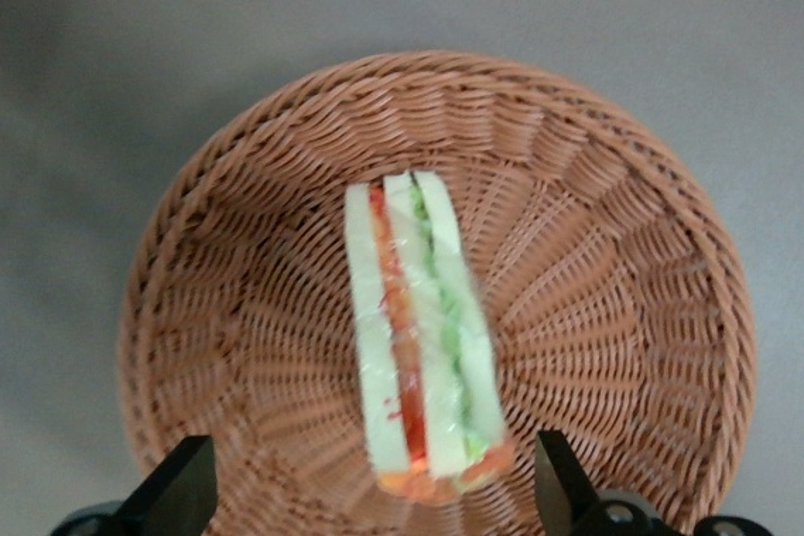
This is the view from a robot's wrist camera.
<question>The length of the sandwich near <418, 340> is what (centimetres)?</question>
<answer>I'd guess 14.7cm.</answer>
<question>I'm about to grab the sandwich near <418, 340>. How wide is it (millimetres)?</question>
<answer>Around 50mm across.</answer>
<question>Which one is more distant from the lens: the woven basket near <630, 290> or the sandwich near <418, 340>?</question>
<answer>That would be the woven basket.</answer>
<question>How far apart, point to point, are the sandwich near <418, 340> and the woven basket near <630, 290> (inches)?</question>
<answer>About 5.3in.</answer>
